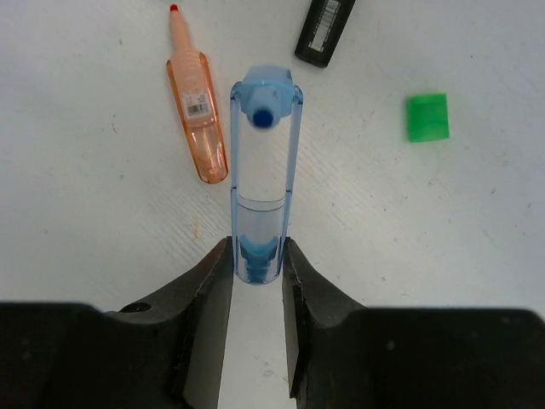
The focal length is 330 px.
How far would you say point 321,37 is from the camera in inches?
8.41

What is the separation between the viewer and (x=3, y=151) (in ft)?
0.73

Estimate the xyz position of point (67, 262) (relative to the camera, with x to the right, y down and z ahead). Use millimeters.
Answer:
(-145, 37, 233)

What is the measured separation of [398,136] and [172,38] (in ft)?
0.55

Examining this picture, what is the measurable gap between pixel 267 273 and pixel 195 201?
4.28 inches

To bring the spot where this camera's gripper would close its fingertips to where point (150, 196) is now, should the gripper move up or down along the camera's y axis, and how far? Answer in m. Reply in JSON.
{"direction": "up", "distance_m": 0.026}

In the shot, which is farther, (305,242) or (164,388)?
(305,242)

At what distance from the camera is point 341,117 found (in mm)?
232

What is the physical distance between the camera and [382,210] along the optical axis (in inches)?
9.45

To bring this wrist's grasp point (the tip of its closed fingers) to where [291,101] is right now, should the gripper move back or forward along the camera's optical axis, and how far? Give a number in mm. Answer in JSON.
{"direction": "back", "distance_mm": 32}

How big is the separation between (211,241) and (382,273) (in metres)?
0.13

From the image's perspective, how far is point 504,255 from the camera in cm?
24.8

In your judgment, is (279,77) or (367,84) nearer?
(279,77)

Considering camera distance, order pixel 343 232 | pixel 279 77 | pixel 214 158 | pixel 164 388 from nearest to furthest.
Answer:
pixel 164 388, pixel 279 77, pixel 214 158, pixel 343 232

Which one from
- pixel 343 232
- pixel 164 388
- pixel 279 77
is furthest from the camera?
pixel 343 232

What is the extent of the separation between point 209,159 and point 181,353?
0.562ft

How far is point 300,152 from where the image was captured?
234 mm

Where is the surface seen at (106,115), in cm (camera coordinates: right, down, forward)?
(-11.3, -6.4, 22.4)

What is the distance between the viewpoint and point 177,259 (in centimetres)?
23.7

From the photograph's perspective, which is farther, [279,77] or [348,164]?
[348,164]

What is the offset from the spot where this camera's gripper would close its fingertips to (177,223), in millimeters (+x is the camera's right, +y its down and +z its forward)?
(-61, -7, 85)

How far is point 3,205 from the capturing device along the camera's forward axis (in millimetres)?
227

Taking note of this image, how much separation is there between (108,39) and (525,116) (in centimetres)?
29.6

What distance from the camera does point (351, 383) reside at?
40 millimetres

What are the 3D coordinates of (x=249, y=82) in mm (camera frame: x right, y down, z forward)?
(-8, -43, 113)

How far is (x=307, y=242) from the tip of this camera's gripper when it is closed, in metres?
0.10

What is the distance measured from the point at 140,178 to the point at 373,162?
0.16 meters
